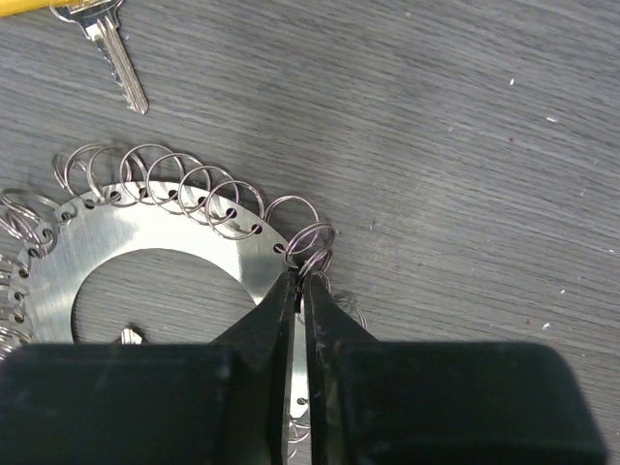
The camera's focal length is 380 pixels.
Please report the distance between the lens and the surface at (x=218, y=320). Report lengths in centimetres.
17 centimetres
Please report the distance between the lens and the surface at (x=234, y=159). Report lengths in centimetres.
14 centimetres
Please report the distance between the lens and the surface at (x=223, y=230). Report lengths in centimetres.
15 centimetres
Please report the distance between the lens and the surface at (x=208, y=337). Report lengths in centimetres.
17 centimetres
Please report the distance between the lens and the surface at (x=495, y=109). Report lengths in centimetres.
14 centimetres
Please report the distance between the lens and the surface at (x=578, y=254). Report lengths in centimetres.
16 centimetres
